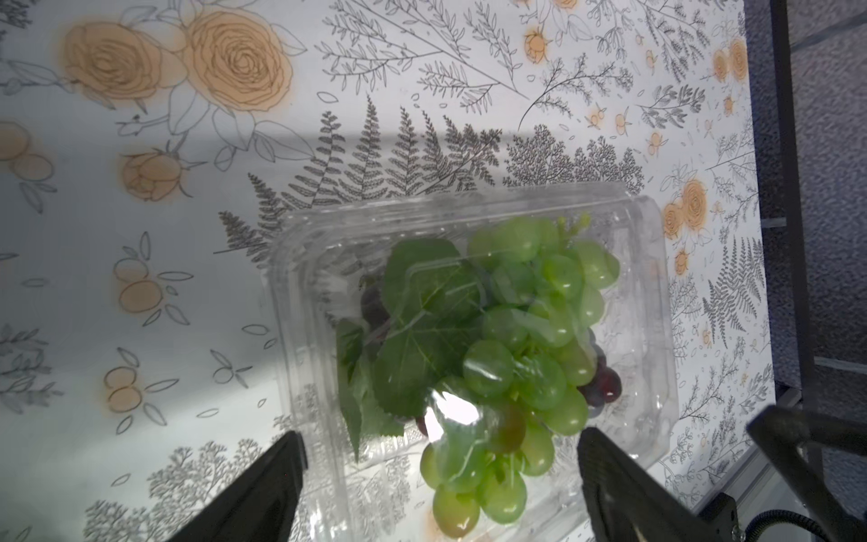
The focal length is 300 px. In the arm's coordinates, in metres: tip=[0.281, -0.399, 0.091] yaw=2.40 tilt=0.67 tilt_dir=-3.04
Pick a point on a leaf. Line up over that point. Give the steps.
Leaf: at (188, 104)
Going straight down, the gripper lands at: (374, 375)
Offset right in the image ~ -0.077 m
Offset up in the image ~ 0.114 m
Image right, in the arm's axes = (cos(yaw), sin(yaw)) = (cos(2.40), sin(2.40)) = (-0.737, 0.675)
Image up, in the arm's axes = (-sin(yaw), cos(yaw)) = (-0.675, -0.737)
Move = offset right * image right + offset up * image up = -0.077 * (-0.737, 0.675) + 0.114 * (-0.675, -0.737) = (-0.020, -0.136) m
Goal = tip + move = (0.281, -0.399) + (-0.020, -0.136) = (0.261, -0.535) m
Distance to move = sqrt((-0.020)**2 + (-0.136)**2) = 0.137 m
Lined up to begin with (within 0.02 m)? 0.137 >= 0.02, so no
